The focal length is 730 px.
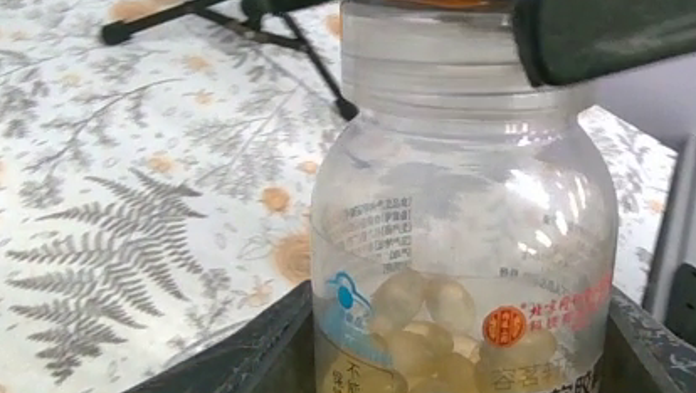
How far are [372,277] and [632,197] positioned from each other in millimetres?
601

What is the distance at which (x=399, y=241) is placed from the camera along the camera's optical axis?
10.0 cm

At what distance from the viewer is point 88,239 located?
467 mm

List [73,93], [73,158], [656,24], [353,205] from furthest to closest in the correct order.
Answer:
[73,93], [73,158], [353,205], [656,24]

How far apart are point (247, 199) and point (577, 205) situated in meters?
0.434

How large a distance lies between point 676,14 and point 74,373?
1.281ft

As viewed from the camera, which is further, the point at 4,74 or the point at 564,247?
the point at 4,74

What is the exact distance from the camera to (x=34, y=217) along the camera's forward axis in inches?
18.46

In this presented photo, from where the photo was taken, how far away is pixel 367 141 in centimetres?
10.4

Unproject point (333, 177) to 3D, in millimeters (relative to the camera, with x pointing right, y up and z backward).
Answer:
(-2, 3, -108)

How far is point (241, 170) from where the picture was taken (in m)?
0.538

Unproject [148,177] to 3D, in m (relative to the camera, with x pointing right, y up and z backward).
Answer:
(-0.130, 0.013, -0.511)

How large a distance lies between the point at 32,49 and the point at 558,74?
54.8cm

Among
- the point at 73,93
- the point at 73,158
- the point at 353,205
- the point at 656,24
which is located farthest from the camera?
the point at 73,93

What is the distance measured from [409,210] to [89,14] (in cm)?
56.5

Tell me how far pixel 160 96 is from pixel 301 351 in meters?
0.475

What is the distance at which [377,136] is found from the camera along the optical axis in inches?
4.03

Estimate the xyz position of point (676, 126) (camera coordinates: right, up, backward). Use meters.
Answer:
(0.361, 0.077, -0.749)

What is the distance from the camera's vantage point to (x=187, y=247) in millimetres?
482

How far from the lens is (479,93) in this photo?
0.093 meters

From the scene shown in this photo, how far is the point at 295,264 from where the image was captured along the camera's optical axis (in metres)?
0.494

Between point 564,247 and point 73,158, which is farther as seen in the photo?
point 73,158
